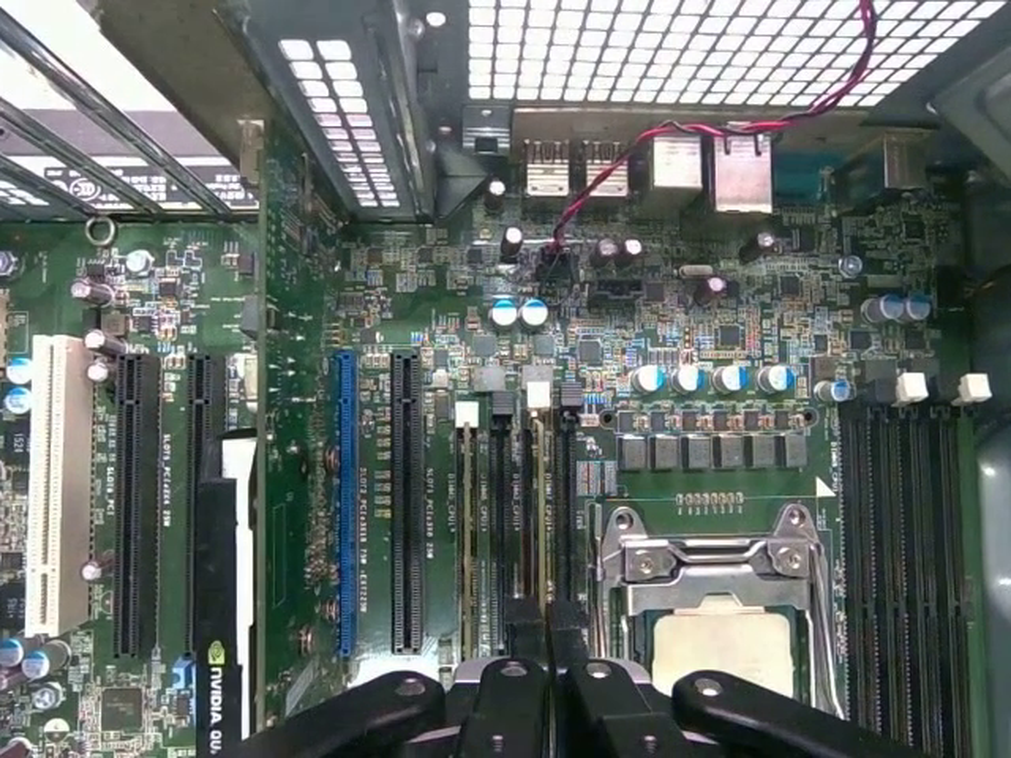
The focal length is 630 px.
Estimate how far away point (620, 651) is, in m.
0.193
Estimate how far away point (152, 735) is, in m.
0.188
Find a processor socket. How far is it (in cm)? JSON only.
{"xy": [711, 607], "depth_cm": 19.2}
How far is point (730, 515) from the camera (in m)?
0.200
